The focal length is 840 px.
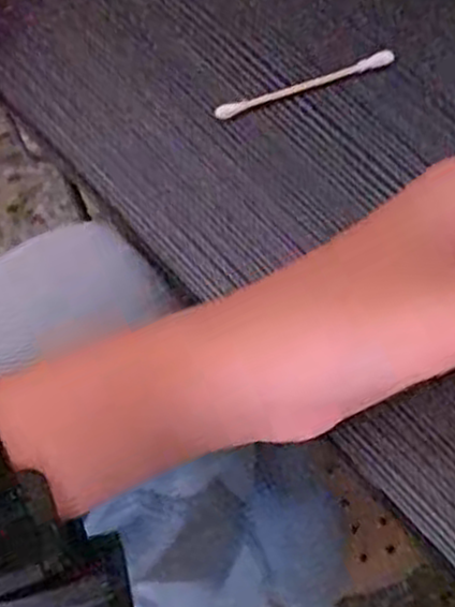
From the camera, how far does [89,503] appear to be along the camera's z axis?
0.240 m

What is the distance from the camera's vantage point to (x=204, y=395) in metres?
0.217

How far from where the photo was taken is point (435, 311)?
0.653ft

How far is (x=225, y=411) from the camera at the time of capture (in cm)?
22.0

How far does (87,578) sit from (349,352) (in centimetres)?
11.7

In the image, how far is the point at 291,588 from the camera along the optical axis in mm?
616

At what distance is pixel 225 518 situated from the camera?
0.489 metres

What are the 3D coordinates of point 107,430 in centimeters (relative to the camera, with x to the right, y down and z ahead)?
(-3.2, 3.4, 22.4)

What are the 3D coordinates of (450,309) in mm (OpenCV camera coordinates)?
(53, 2, 198)

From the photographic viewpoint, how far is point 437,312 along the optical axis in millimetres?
199

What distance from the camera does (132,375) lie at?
222 millimetres

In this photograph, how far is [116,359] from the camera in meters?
0.224

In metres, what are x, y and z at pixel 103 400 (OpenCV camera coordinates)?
(-0.033, 0.026, 0.223)

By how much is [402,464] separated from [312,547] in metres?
0.301
